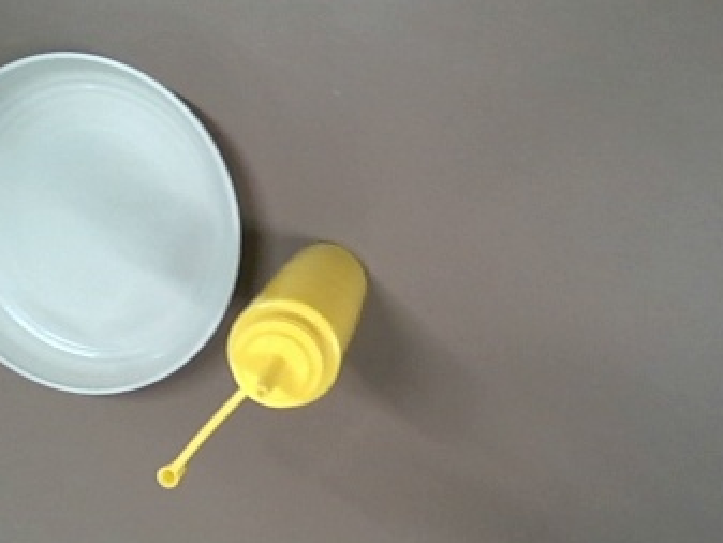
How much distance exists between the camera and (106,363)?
1.616ft

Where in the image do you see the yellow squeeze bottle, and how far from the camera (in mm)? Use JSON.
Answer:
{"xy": [297, 329], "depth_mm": 333}

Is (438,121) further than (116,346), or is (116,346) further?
(116,346)

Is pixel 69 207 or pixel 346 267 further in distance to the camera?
pixel 69 207

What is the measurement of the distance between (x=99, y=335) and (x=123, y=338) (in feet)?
0.052

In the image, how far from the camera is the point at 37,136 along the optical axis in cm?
47.9

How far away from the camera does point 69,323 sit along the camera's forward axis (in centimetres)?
49.9

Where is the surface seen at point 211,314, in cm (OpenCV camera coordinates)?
(-8.7, 2.5, 47.2)

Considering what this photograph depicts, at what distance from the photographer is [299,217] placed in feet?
1.553

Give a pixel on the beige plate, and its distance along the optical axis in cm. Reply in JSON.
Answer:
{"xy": [80, 219], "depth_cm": 48.7}

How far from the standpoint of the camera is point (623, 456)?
0.473 m

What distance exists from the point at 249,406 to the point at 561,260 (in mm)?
201

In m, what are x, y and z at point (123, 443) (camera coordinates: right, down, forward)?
(-0.153, 0.110, 0.519)

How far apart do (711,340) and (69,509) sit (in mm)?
407

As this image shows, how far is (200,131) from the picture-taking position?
1.451 feet

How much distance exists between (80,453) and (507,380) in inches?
10.87

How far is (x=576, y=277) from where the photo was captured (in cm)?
45.7

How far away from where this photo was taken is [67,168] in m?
0.482
